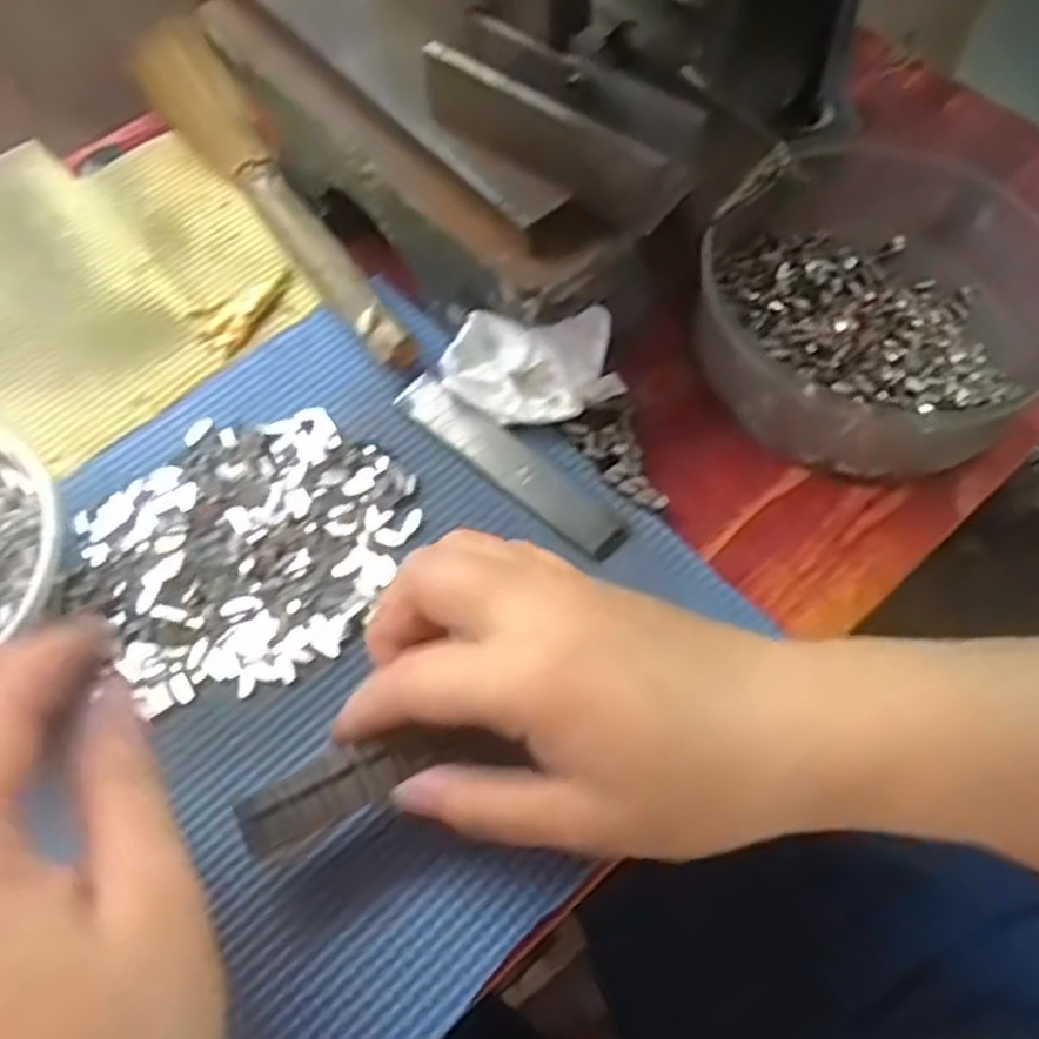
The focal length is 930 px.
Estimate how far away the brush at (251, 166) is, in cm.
39.7
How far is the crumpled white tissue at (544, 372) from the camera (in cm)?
34.5
